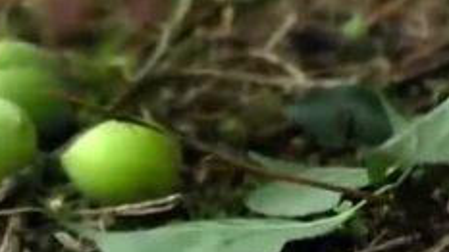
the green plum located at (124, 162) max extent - 0.037 meters.
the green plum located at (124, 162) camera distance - 0.929 meters.
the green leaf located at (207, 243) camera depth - 0.878 meters.
